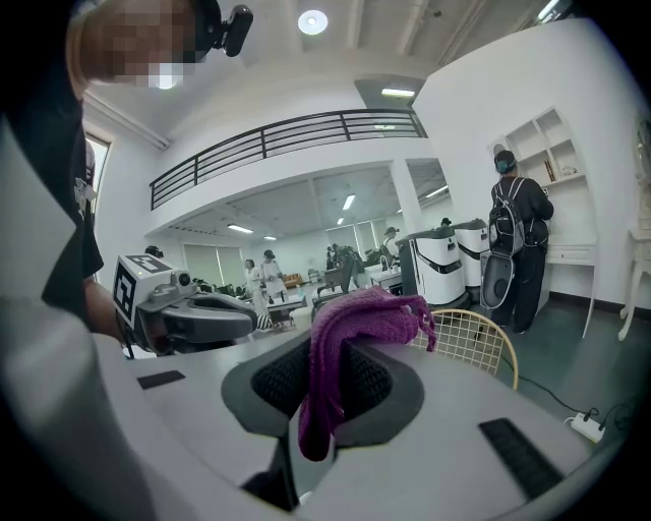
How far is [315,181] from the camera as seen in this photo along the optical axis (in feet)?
9.930

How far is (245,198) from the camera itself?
9.499ft

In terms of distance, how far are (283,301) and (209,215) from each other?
2.869 meters

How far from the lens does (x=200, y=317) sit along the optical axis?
11.5 cm

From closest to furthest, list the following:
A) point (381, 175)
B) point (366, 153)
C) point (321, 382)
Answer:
point (321, 382)
point (366, 153)
point (381, 175)

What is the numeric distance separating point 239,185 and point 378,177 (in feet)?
9.630

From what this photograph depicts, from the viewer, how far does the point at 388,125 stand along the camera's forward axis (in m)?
2.391

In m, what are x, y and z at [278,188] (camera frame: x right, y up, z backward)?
(-0.968, 1.335, -2.851)

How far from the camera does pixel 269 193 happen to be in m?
2.948

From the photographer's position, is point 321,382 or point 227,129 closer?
point 321,382

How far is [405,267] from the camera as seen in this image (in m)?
1.926

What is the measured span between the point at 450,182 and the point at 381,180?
5.460 feet

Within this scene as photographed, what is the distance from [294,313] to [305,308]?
163 millimetres

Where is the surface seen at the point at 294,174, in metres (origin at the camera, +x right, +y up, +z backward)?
(-0.515, 1.291, -2.256)

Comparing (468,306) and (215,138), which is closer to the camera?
(468,306)

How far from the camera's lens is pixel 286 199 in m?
3.458

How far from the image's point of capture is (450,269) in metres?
1.462

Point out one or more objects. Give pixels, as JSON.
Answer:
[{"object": "cloth", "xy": [328, 351]}]
